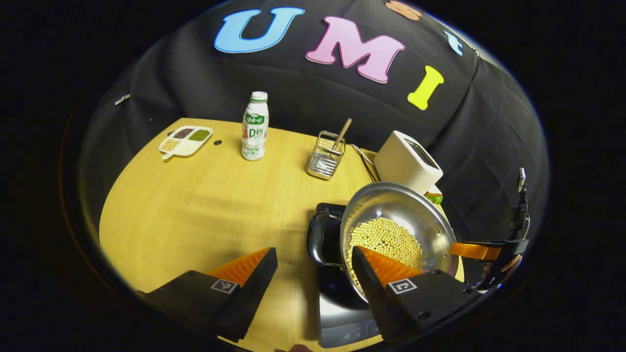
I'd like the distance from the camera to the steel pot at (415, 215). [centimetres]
28.5 cm
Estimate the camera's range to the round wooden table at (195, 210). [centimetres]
25.1 cm
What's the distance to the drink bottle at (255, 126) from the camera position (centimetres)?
33.1 cm
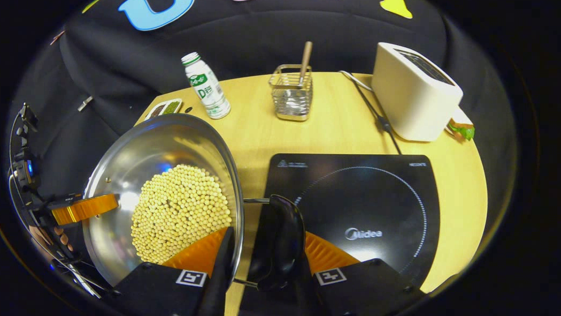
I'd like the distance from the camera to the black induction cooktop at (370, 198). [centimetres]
21.3 cm
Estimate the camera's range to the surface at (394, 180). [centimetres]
22.0 cm
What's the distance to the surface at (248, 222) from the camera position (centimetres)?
24.4 cm
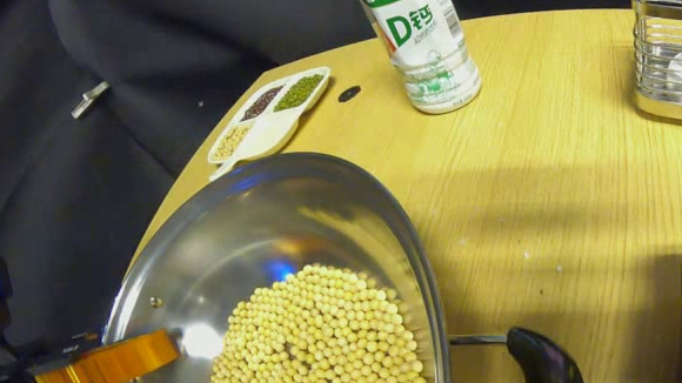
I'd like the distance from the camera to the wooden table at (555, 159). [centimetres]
22.5 cm
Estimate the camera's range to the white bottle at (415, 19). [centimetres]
25.2 cm
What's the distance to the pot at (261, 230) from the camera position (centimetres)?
26.4 cm
